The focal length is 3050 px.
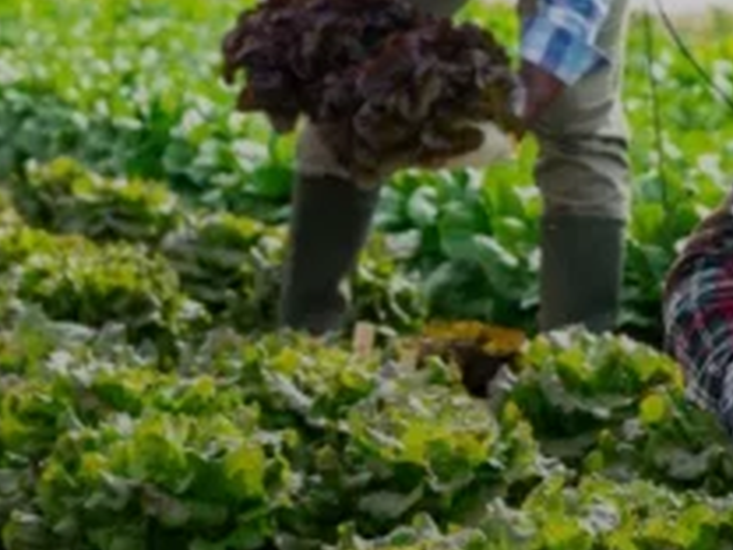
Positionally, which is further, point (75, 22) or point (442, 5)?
point (75, 22)

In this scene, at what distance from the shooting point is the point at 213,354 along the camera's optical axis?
689 cm

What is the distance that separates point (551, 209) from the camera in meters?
7.03

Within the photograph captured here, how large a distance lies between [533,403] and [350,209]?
124 cm

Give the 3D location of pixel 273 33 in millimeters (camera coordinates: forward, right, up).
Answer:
(6697, -201, 524)

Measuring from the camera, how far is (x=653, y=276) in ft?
25.6

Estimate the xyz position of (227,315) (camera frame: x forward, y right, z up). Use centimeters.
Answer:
(872, -39, -12)

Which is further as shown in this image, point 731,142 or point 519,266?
point 731,142

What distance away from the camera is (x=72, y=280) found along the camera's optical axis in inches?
322

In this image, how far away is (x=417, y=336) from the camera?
25.1 feet

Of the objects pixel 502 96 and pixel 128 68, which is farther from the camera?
pixel 128 68

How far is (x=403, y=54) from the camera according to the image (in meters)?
6.50

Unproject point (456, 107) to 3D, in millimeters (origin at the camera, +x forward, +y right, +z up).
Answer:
(6541, 192, 358)

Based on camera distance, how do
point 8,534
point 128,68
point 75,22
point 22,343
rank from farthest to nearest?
point 75,22 > point 128,68 > point 22,343 > point 8,534

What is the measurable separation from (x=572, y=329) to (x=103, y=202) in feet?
13.1

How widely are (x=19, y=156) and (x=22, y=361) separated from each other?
8.02m

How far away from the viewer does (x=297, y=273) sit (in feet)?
24.1

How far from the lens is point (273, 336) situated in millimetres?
6711

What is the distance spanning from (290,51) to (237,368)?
2.44ft

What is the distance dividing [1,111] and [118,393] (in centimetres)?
908

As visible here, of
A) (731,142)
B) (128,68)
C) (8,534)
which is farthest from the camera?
(128,68)

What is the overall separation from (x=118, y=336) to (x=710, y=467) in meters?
2.14

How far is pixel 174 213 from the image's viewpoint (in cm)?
989
